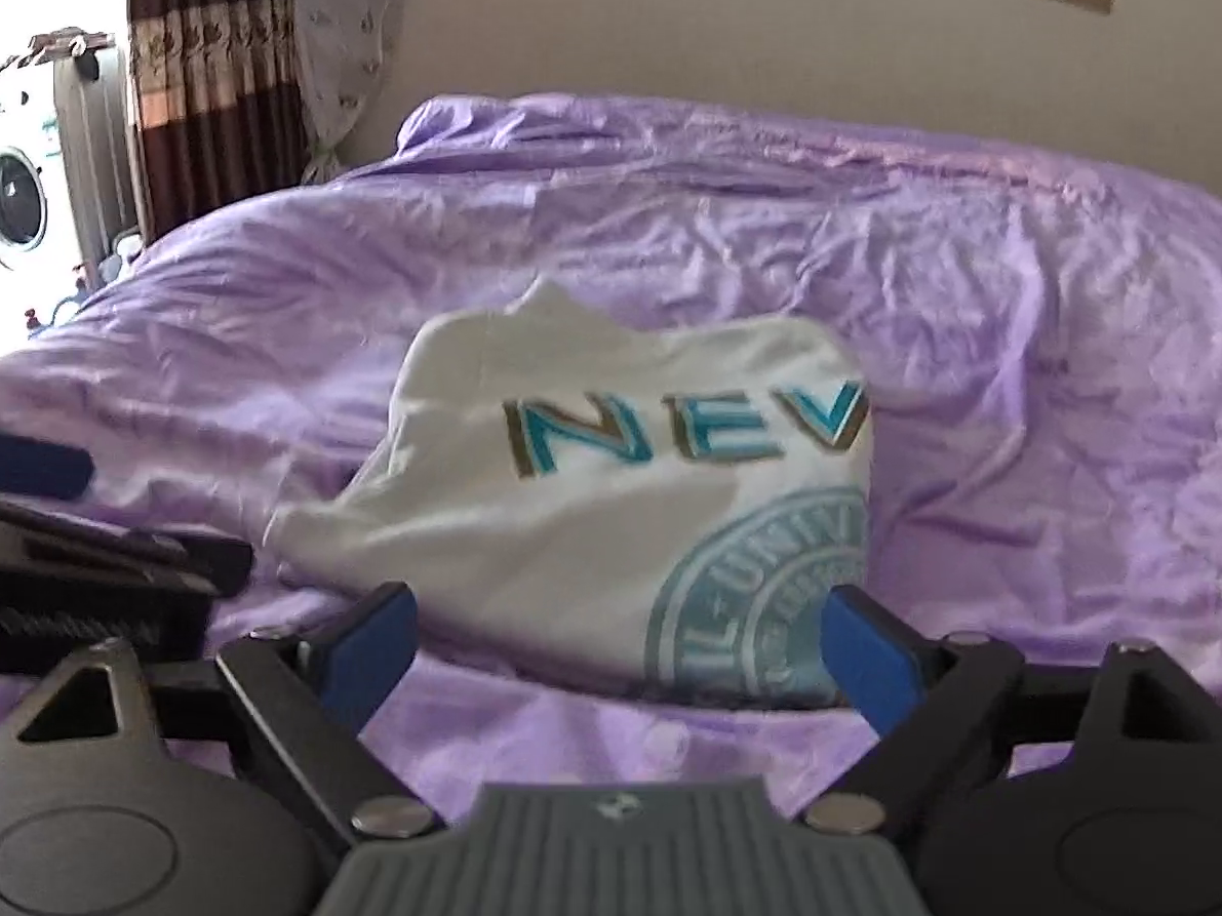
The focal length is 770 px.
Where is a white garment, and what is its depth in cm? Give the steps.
Location: (593, 502)
Endpoints: (373, 455), (864, 527)
Span in the image = sqrt((864 - 373)^2 + (527 - 455)^2) = 496 px
Real span: about 23.9 cm
Distance = focal length * real span / span in the image = 770 * 23.9 / 496 = 37.1 cm
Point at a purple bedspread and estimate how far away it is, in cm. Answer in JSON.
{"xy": [1146, 413], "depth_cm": 47.7}
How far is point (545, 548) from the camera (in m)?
0.321
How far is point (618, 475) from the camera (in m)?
0.368
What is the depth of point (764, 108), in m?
1.900
